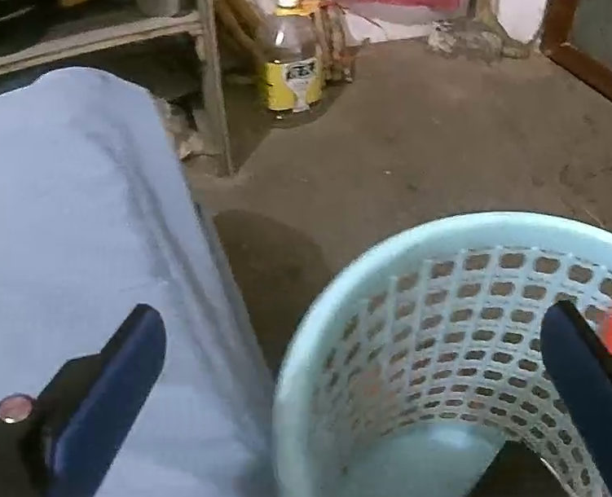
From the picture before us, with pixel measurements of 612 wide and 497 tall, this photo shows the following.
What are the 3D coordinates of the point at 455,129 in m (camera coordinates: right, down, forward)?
(0.387, -0.301, 1.231)

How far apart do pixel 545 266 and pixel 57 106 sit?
0.407m

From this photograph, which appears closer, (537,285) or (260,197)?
(537,285)

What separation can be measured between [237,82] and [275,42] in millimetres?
215

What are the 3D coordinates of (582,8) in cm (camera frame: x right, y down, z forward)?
(88.7, -74.6, 129.7)

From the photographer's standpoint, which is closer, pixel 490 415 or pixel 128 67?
pixel 490 415

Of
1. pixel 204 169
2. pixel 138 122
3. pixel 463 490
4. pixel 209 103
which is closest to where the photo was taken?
pixel 463 490

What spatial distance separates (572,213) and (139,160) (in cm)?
96.4

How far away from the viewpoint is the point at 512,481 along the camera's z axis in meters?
0.326

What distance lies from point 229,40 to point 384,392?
3.536 feet

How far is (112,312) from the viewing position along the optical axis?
0.256 meters

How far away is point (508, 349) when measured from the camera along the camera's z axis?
13.36 inches

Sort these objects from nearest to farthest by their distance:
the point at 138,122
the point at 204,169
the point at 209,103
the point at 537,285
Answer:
the point at 537,285 → the point at 138,122 → the point at 209,103 → the point at 204,169

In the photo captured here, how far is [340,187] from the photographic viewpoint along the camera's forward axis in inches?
42.88

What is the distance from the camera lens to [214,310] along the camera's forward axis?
0.287 m

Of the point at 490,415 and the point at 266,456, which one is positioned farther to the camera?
the point at 490,415

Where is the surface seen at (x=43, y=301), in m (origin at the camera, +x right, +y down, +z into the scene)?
(-0.150, 0.035, 0.259)

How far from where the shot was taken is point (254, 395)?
244 millimetres

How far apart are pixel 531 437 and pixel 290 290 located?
1.945ft

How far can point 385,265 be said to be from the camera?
0.828 ft

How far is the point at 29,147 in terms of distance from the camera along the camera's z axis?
35.4 cm

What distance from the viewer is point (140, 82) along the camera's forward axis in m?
1.087

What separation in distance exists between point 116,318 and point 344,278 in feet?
0.401
